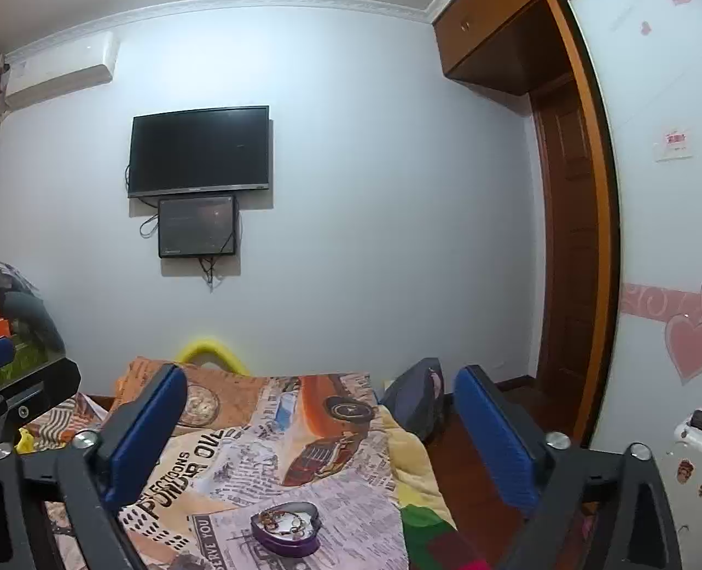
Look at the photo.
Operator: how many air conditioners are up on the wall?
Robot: there's one air conditioner on the wall.
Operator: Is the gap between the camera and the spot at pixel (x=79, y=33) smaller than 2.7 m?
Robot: Yes
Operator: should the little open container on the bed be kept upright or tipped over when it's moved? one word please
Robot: upright
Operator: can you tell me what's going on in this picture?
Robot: a gripper with two blue-padded fingers is over a bed with a printed cover, with a small purple-rimmed container on it and a screen mounted on the pale wall behind.
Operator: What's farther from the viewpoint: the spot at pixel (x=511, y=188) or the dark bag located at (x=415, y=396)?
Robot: The spot at pixel (x=511, y=188)
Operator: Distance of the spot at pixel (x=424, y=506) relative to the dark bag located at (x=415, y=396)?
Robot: Roughly 1.18 m
